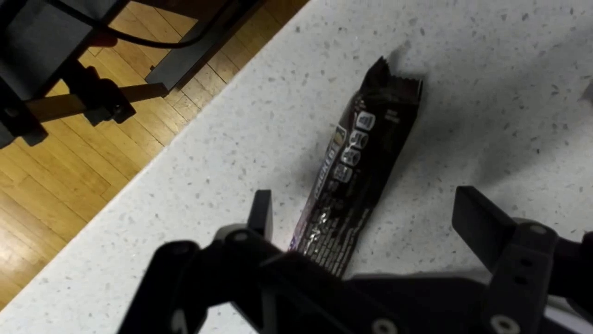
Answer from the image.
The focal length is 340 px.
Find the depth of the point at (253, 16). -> 979 mm or so.
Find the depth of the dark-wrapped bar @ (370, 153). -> 150 mm or so.
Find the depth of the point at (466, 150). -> 177 mm or so.
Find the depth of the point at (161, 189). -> 188 mm or so.
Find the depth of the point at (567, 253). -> 107 mm or so.
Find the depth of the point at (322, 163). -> 170 mm or so.
